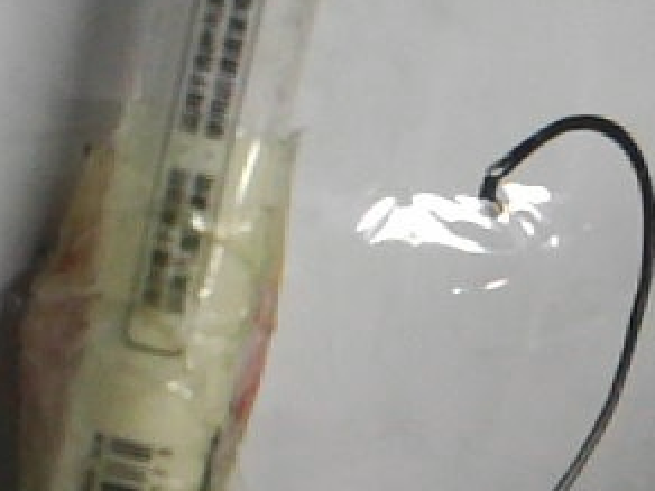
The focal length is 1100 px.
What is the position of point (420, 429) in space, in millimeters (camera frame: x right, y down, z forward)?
(12, 24, 146)

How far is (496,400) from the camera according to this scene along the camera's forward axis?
0.500 feet

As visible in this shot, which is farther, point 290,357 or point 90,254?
point 290,357

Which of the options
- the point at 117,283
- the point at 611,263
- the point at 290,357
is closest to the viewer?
the point at 117,283

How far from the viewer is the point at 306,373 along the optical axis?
0.441ft

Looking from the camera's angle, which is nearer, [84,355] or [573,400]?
[84,355]

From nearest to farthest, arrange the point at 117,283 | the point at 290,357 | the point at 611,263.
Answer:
1. the point at 117,283
2. the point at 290,357
3. the point at 611,263

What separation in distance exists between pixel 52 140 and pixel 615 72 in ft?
0.26

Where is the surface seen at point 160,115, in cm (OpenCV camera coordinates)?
(-1.5, -1.2, 10.1)

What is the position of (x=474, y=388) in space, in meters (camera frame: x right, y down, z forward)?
(0.020, 0.019, 0.150)

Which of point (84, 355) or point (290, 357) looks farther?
point (290, 357)

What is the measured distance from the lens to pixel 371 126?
0.13m

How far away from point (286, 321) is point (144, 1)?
0.134ft

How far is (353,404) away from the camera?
0.457 feet

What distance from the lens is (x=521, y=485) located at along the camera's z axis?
15.8 cm

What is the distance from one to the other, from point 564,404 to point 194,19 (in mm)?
86

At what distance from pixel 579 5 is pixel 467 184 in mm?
28

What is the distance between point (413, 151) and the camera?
0.14 m

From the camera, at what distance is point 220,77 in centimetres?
10.1

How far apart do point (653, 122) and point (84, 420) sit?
0.10m

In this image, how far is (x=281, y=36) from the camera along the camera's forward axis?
10.9 cm

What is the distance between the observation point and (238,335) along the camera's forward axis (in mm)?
102

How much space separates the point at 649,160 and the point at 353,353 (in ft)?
0.18
